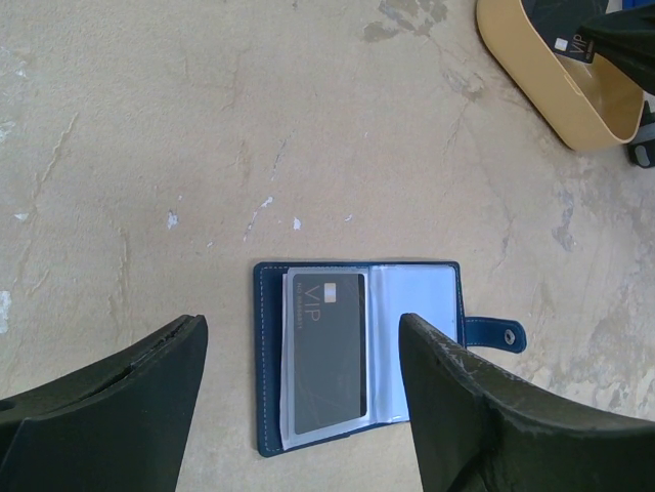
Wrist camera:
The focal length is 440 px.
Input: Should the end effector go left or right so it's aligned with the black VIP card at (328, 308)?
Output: Right
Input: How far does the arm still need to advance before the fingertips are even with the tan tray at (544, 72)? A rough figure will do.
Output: 26 cm
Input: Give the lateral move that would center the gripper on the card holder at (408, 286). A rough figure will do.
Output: 6 cm right
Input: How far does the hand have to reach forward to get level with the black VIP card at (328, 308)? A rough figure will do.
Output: 6 cm
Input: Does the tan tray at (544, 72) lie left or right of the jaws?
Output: Right
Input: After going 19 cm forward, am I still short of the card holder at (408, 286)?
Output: No
